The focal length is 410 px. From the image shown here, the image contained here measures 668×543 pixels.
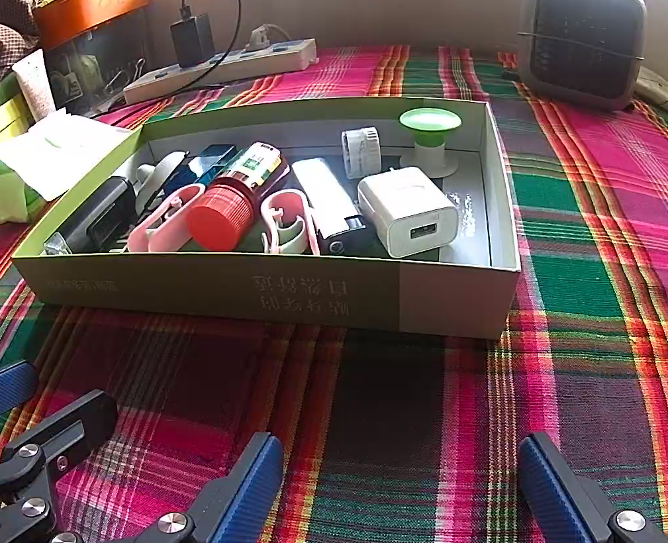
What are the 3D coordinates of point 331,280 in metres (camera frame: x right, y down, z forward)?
(-0.001, 0.003, 0.134)

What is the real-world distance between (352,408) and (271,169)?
0.12 metres

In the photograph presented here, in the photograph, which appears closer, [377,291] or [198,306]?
[377,291]

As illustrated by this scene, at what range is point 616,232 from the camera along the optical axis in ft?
0.58

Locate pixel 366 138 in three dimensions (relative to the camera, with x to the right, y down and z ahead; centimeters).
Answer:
(1.5, -7.1, 20.9)

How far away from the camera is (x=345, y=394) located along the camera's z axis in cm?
13.3

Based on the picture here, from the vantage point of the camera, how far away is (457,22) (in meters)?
0.48

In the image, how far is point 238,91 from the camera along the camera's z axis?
0.41m

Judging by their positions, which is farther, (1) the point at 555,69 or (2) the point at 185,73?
(2) the point at 185,73

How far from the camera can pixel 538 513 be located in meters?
0.08

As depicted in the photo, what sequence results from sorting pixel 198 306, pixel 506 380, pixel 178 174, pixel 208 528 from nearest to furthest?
pixel 208 528 < pixel 506 380 < pixel 198 306 < pixel 178 174

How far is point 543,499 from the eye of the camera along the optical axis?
7.8 cm

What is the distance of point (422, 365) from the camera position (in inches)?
5.39

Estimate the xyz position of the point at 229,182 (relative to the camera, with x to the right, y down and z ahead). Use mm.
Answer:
(-50, -43, 185)

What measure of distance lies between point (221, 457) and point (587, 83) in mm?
403

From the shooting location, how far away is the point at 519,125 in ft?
0.92

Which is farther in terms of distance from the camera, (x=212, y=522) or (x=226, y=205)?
(x=226, y=205)

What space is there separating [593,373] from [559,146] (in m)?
0.19

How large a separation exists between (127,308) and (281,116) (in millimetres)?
152

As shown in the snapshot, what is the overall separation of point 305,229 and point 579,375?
127 mm

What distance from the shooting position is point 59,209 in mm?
206

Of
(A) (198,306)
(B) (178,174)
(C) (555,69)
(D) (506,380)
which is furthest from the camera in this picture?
(C) (555,69)

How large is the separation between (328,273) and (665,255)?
0.576 feet
